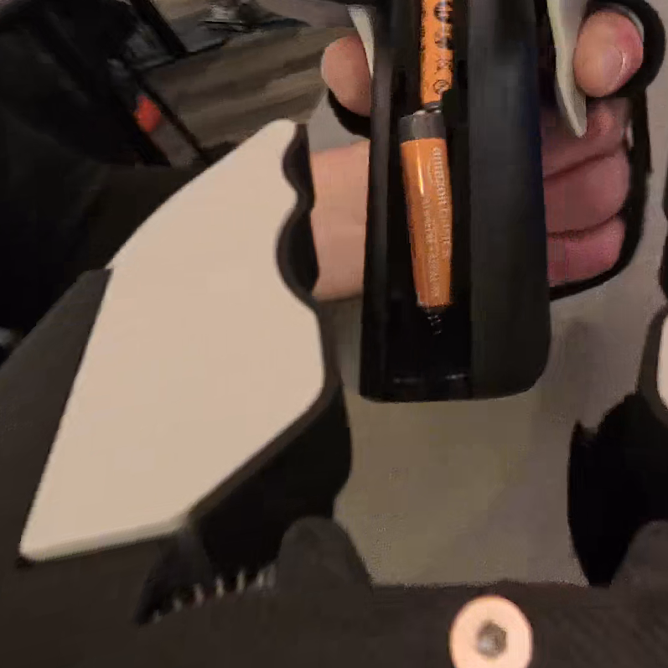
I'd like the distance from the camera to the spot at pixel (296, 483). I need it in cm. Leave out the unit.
7.7
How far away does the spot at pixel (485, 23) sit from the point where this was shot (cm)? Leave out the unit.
14.5
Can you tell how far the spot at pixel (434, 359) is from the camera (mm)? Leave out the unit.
144
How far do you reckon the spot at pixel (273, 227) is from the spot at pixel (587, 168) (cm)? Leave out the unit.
14.3
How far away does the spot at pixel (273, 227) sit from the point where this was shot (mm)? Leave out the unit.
100
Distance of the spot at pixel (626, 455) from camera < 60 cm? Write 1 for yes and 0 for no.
1
